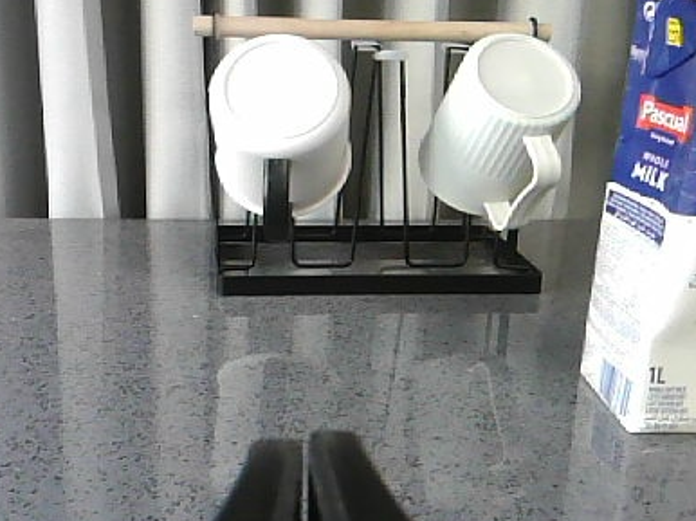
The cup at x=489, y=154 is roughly 3.2 inches across.
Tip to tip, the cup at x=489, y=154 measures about 4.7 inches.
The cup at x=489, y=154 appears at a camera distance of 21.7 inches.
